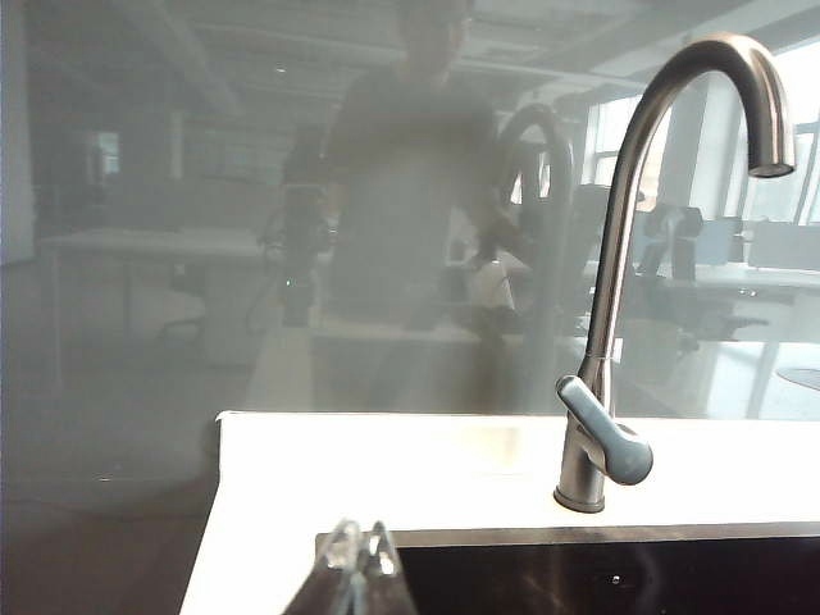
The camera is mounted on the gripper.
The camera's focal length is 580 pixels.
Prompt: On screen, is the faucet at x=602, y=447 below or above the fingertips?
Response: Above.

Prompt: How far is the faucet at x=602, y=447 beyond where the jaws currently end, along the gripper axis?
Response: 29.5 cm forward.

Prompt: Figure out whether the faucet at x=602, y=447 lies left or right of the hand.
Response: Right.

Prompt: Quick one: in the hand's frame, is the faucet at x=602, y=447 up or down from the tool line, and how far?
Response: 24.7 cm down.

